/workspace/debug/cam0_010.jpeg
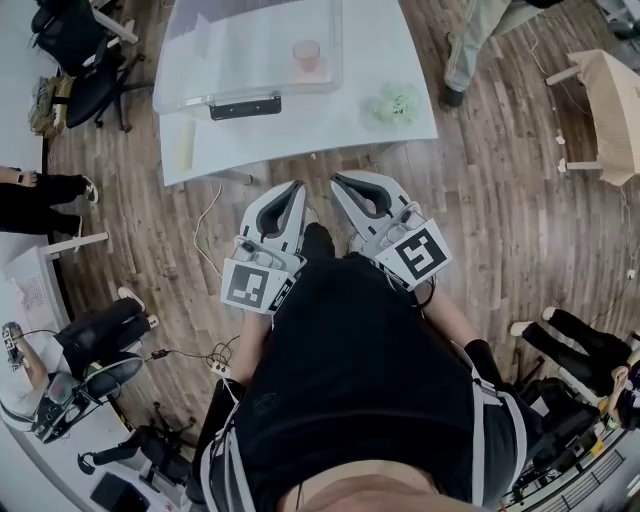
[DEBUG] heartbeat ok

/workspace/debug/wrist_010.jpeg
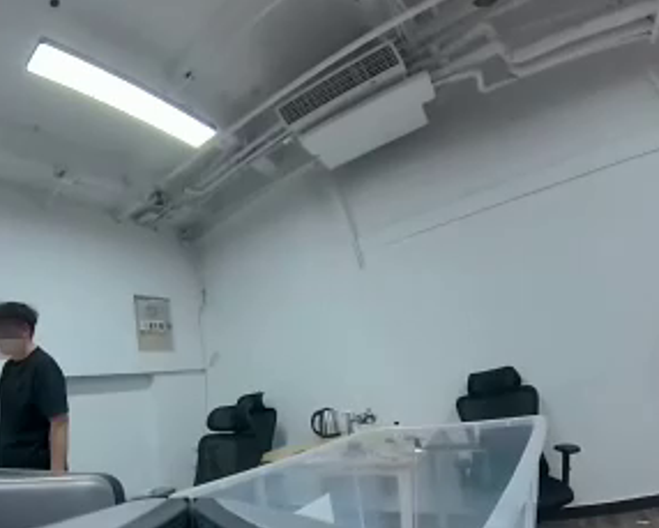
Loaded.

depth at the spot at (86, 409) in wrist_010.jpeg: 2.16 meters
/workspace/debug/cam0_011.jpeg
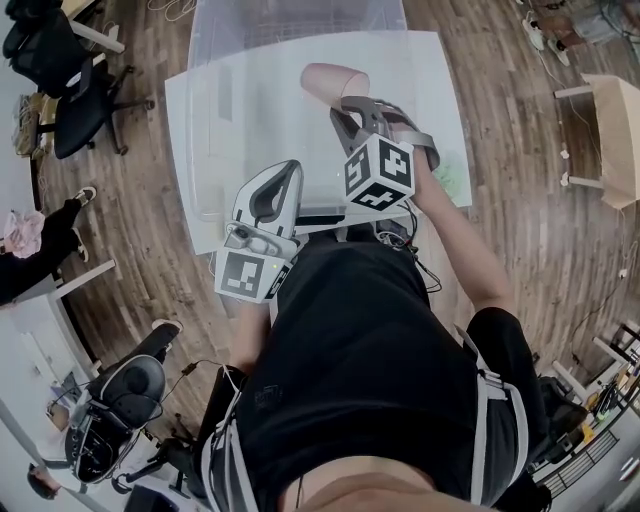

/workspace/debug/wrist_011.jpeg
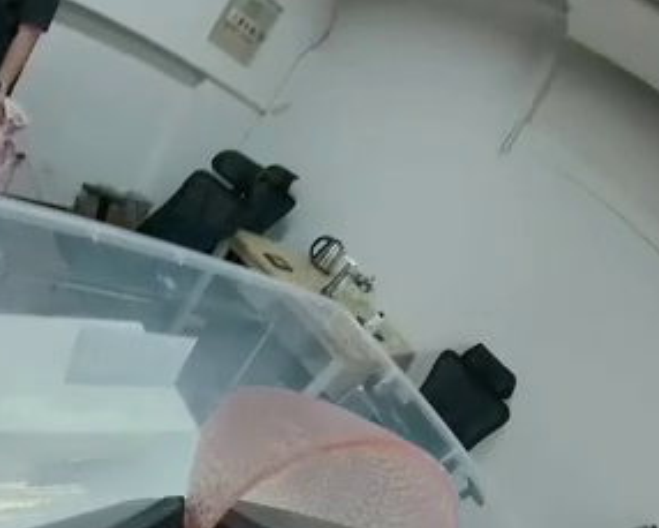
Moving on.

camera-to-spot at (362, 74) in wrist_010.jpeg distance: 2.32 meters
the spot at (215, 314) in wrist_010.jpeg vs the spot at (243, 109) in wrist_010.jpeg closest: the spot at (243, 109) in wrist_010.jpeg
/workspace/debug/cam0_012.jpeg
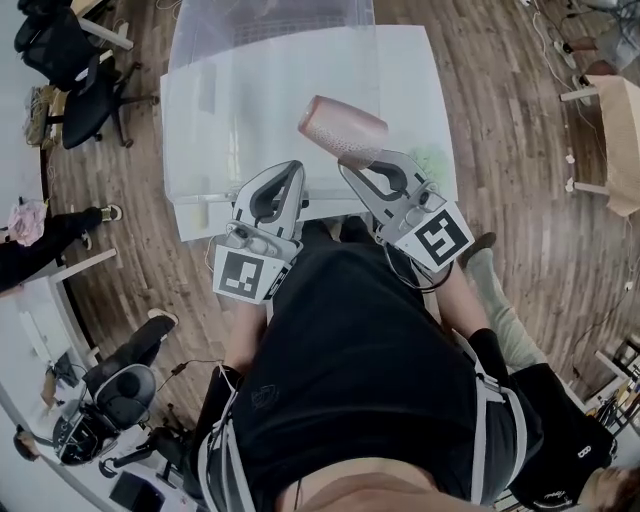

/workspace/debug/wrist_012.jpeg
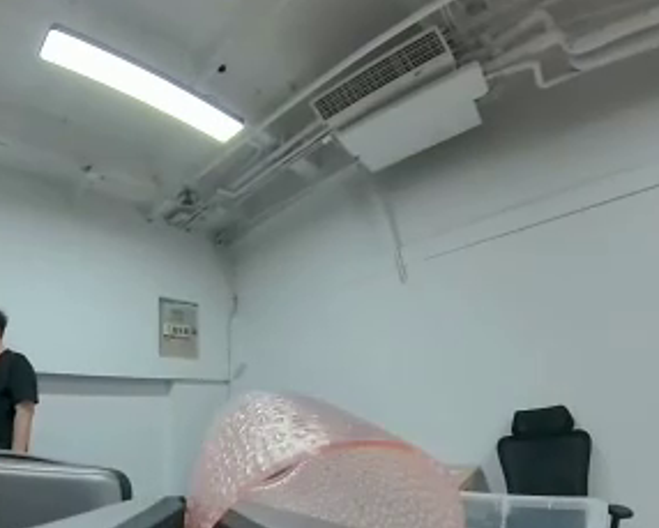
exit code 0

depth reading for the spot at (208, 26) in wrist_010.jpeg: 2.09 meters
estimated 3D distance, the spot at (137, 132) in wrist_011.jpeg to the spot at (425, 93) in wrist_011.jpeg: 2.15 meters
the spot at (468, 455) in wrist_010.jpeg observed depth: 0.75 meters
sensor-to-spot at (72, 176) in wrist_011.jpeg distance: 2.16 meters
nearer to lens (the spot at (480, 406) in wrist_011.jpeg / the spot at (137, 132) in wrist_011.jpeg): the spot at (480, 406) in wrist_011.jpeg
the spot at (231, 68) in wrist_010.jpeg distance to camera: 2.48 meters
